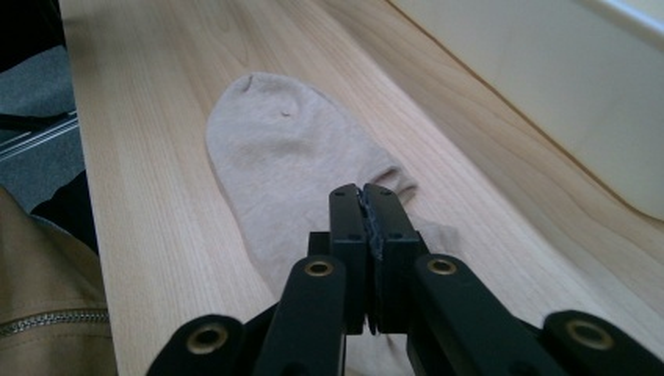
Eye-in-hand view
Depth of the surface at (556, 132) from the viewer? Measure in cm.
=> 17.2 centimetres
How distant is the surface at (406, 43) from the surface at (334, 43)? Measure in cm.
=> 5.1 centimetres
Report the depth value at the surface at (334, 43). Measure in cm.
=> 24.6 centimetres
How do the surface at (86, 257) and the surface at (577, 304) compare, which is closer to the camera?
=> the surface at (577, 304)
